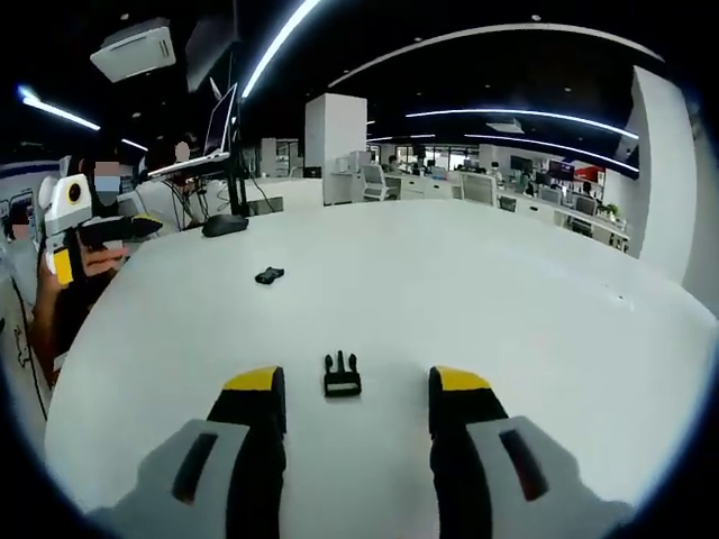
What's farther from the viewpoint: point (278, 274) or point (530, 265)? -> Point (530, 265)
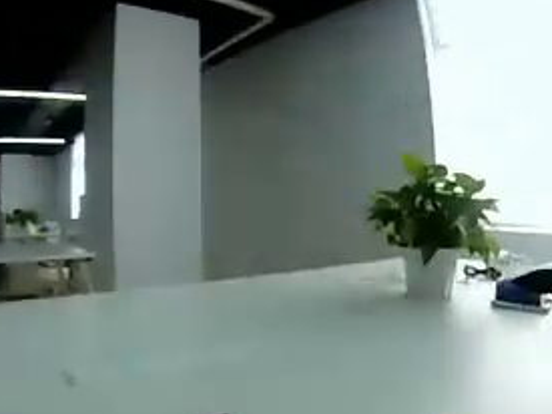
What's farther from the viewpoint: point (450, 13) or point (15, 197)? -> Point (15, 197)
